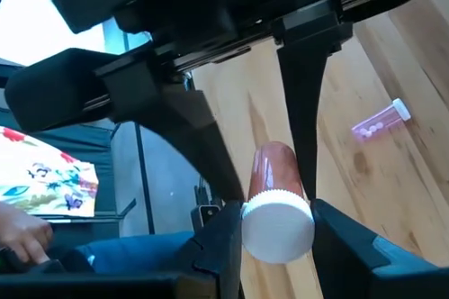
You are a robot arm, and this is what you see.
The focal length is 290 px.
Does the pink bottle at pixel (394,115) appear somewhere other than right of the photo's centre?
No
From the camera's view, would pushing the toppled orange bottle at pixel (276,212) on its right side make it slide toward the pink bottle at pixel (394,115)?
No
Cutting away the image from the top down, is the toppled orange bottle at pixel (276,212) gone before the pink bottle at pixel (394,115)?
No
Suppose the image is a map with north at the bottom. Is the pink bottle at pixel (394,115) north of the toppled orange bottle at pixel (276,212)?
No
